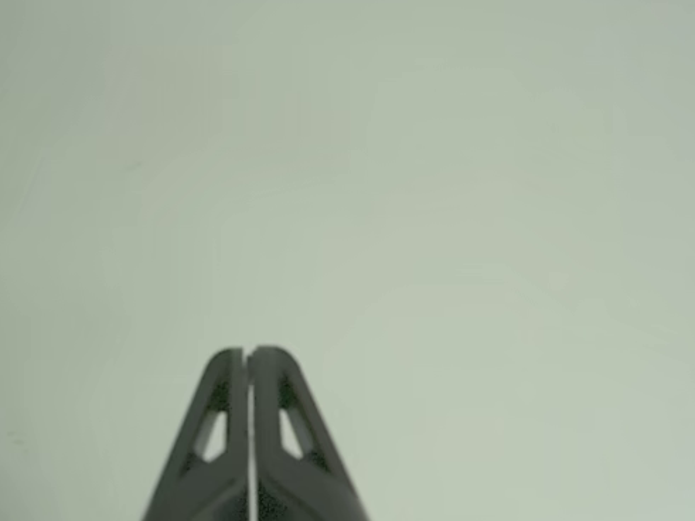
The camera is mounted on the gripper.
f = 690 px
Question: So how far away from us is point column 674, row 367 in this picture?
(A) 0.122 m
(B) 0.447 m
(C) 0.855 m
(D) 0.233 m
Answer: C

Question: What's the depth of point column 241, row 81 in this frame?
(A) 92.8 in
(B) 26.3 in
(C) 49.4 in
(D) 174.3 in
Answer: B

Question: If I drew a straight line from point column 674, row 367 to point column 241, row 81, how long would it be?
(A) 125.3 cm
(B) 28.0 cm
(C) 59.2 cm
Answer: C

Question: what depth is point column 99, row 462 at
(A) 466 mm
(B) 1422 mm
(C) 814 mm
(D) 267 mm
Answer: C

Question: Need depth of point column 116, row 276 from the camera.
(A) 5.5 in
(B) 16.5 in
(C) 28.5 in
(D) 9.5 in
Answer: C

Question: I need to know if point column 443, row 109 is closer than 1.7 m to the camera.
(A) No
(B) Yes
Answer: B

